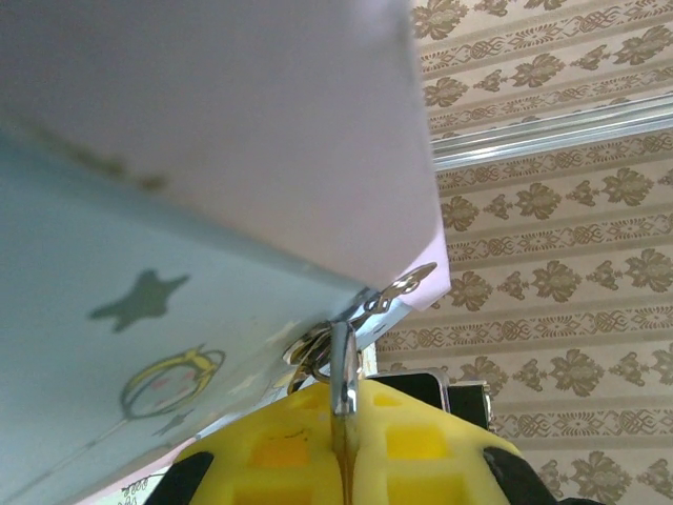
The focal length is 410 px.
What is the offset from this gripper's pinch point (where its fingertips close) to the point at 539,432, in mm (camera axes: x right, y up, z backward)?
(293, -230, -504)

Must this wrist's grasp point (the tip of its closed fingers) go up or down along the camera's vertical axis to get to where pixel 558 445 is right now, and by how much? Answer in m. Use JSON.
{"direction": "down", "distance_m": 0.244}

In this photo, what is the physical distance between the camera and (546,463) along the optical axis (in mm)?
584

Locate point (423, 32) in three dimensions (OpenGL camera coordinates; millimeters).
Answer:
(106, 281, -517)

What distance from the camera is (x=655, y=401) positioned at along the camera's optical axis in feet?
1.874

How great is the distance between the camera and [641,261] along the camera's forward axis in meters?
0.627

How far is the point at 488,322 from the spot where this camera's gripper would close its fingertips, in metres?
0.623

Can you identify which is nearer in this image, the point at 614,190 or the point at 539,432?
the point at 539,432

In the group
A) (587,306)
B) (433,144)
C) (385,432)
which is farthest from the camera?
(433,144)

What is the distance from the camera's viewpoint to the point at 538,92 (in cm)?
63.4

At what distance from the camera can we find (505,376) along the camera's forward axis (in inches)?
24.92

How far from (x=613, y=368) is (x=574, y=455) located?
137 mm

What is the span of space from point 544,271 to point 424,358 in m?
0.240

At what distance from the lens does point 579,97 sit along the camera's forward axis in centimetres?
64.9

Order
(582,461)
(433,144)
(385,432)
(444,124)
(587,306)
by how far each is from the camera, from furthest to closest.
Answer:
1. (433,144)
2. (444,124)
3. (587,306)
4. (582,461)
5. (385,432)

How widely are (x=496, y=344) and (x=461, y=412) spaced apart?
1.611 ft

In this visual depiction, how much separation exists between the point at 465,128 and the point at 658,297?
0.399 meters

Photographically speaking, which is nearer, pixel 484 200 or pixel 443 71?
pixel 443 71

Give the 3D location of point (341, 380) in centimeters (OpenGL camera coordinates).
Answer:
(0.0, -2.2, -7.2)

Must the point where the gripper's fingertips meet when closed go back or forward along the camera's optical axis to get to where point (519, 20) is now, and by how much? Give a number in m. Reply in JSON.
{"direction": "forward", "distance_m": 0.414}

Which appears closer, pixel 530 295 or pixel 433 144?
pixel 530 295

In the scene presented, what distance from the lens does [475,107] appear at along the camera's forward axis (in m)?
0.662

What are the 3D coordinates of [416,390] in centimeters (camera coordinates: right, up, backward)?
(3.8, -6.7, -20.0)

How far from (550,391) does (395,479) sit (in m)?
0.656

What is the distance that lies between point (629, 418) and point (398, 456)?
67.1cm

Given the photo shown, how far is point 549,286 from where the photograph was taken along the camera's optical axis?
0.654m

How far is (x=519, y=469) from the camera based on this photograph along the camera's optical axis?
57mm
